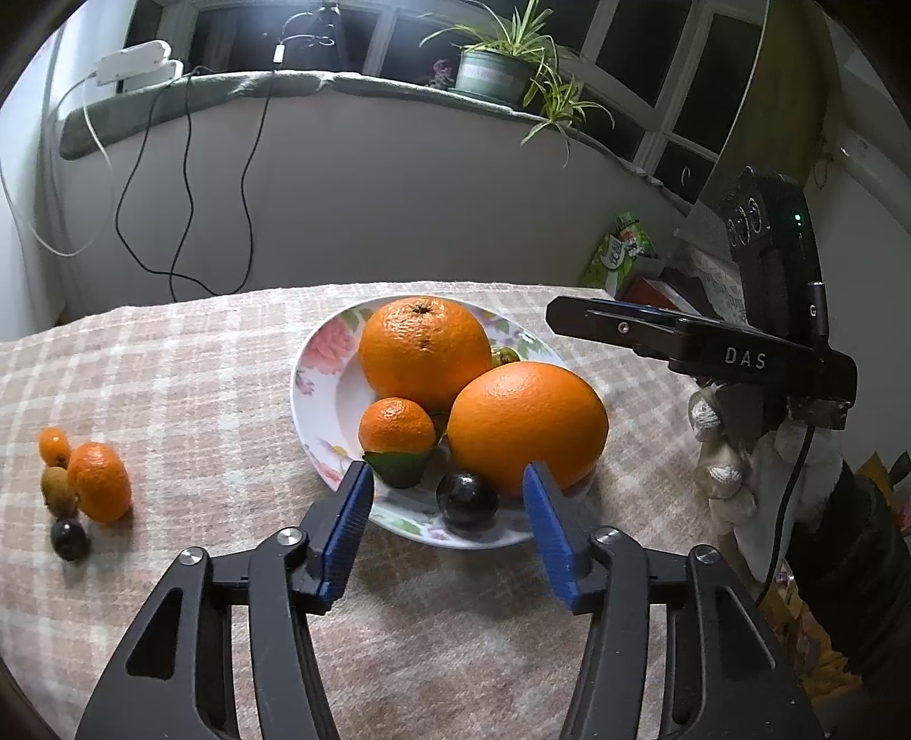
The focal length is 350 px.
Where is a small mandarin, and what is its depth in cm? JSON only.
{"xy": [397, 426], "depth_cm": 15.3}
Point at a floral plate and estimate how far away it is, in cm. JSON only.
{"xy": [319, 393], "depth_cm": 17.3}
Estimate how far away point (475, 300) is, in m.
0.332
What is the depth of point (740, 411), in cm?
13.4
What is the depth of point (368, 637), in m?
0.117
